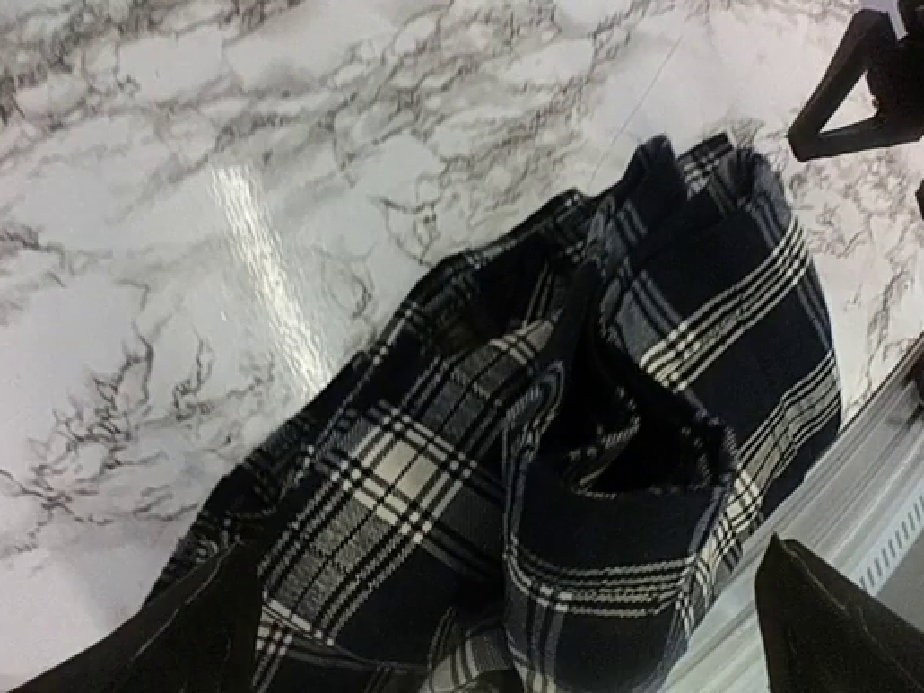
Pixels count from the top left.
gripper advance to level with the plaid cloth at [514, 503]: 3.9 centimetres
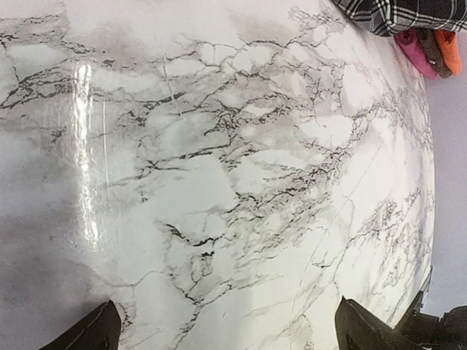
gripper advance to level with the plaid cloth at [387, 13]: 18.7 centimetres
